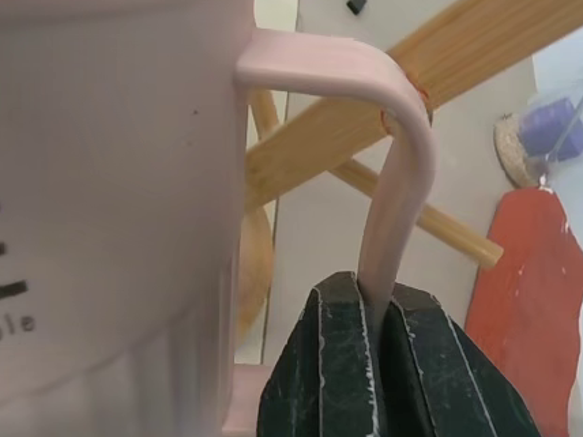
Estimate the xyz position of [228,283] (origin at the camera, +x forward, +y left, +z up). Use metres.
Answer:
(0.090, 0.010, -0.011)

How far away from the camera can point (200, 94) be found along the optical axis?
7.0 cm

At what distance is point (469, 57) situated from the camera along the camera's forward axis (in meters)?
0.136

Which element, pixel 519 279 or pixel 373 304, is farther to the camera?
pixel 519 279

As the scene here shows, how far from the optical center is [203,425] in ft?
0.346

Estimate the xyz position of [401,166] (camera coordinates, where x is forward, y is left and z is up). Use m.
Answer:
(0.071, -0.015, 0.007)

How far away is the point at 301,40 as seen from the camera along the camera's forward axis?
7.7 cm

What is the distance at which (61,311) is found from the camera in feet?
0.229

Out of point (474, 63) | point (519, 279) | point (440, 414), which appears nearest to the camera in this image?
point (440, 414)

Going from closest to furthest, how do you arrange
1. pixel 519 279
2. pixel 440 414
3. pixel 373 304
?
pixel 440 414, pixel 373 304, pixel 519 279

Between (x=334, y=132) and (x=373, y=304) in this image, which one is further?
(x=334, y=132)

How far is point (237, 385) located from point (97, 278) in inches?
2.53

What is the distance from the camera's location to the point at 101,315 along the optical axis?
74 millimetres

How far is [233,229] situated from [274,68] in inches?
1.01

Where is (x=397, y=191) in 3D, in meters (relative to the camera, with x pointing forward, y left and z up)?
(0.072, -0.014, 0.004)

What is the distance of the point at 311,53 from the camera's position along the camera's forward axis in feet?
0.244

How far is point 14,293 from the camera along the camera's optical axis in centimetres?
6.5

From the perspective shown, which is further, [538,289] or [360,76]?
[538,289]

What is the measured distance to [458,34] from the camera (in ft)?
0.438

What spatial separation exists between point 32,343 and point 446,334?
54 mm

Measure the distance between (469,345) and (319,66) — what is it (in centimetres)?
4.2
